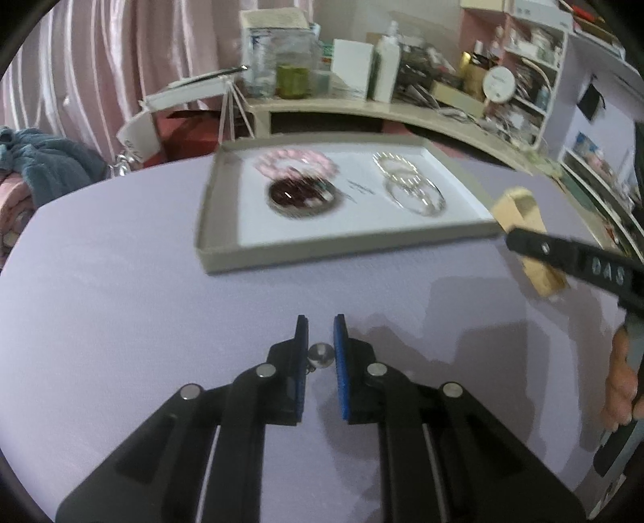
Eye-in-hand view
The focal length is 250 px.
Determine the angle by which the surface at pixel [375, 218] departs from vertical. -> 88 degrees
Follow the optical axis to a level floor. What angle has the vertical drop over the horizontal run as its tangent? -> 49 degrees
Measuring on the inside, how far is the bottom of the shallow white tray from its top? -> 2.4 cm
